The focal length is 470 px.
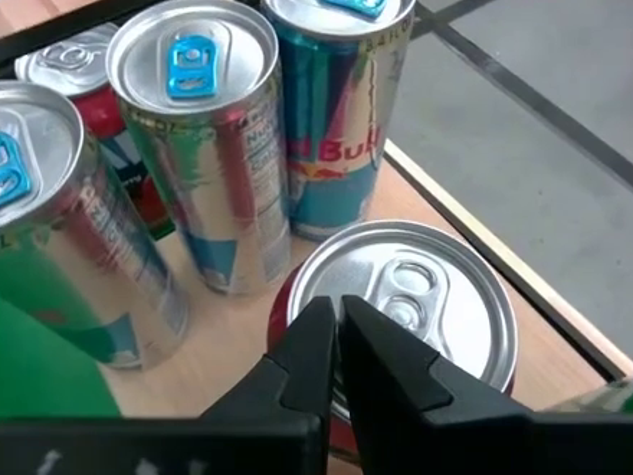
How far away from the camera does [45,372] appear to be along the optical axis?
0.845 feet

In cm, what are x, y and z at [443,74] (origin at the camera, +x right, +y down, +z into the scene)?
(40.4, -52.0, 150.3)

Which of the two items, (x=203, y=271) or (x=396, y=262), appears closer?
(x=396, y=262)

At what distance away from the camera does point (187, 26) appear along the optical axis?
13.2 cm

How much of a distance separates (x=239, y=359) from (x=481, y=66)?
154.0 cm

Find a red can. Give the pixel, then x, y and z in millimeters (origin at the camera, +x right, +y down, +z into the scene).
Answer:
[419,310], at (25, 18, 114)

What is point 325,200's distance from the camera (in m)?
0.215

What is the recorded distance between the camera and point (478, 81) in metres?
1.489

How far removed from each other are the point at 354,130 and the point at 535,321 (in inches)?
5.34

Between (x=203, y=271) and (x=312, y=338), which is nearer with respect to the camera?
(x=312, y=338)

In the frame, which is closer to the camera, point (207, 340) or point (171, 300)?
point (171, 300)

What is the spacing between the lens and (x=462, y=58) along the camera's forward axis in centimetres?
153.6

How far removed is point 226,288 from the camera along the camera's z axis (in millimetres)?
222

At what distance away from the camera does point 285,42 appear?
14.2cm

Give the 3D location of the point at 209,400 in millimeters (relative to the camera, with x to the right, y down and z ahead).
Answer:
(-50, 76, 215)

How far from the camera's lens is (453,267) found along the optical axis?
0.122 m

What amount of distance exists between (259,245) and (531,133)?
1406mm

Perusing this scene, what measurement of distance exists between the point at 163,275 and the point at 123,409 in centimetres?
7.3
